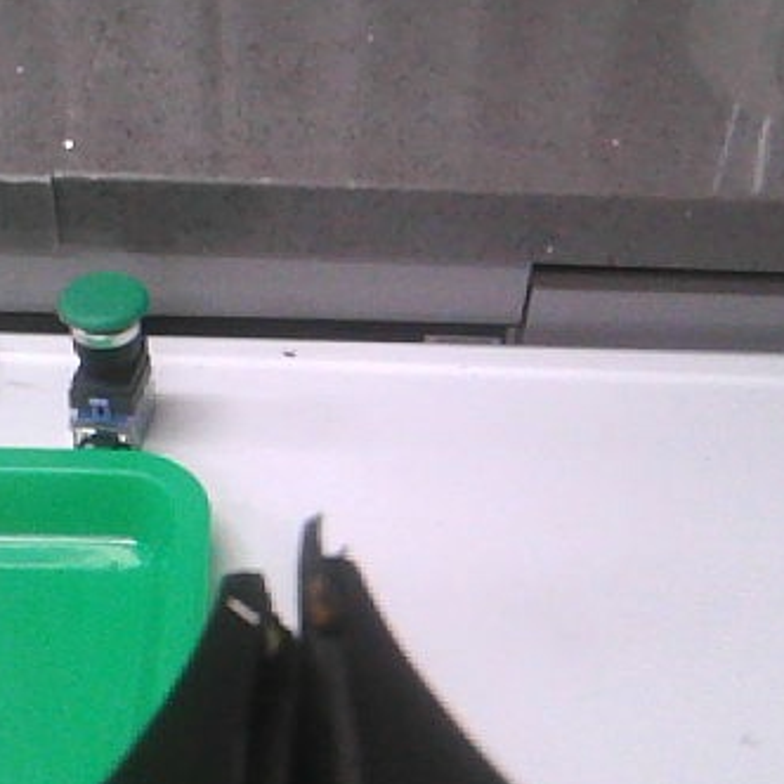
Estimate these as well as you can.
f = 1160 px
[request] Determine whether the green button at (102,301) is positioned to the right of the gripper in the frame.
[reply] no
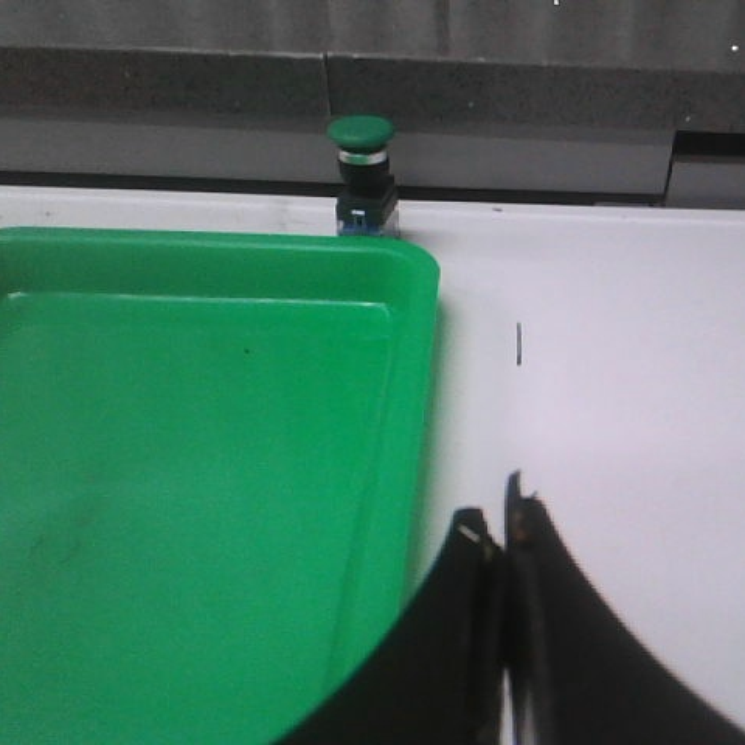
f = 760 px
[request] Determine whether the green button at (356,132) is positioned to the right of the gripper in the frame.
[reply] no
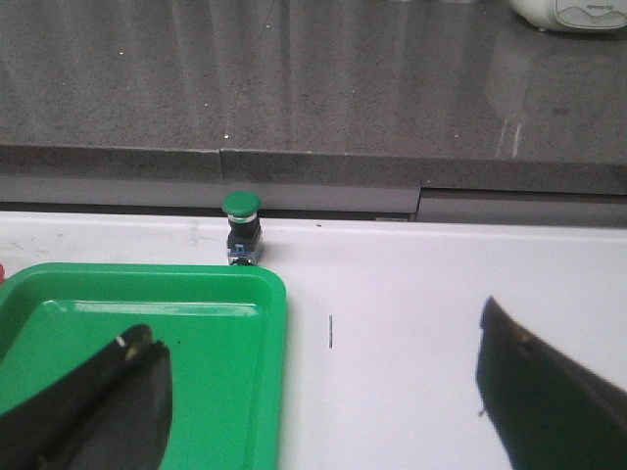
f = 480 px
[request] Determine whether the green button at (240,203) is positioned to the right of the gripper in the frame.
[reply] no
